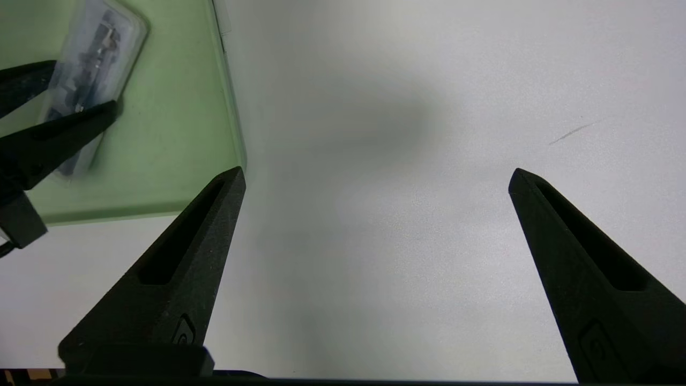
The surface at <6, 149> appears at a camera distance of eighteen centimetres.
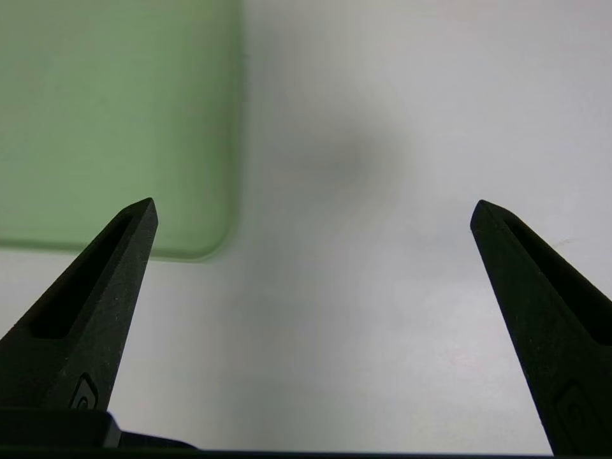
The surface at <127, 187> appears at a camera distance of thirty centimetres.
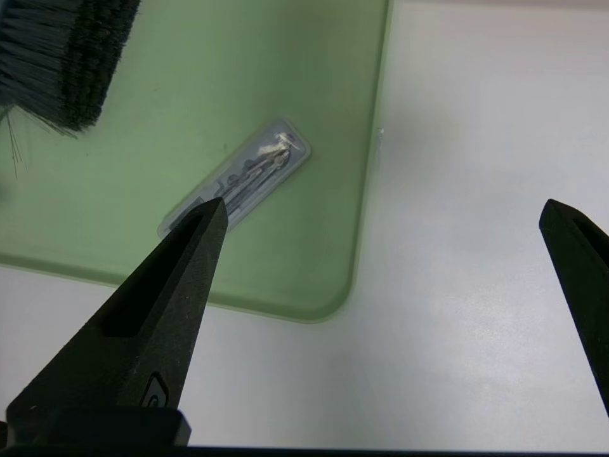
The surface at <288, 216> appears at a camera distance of thirty centimetres.
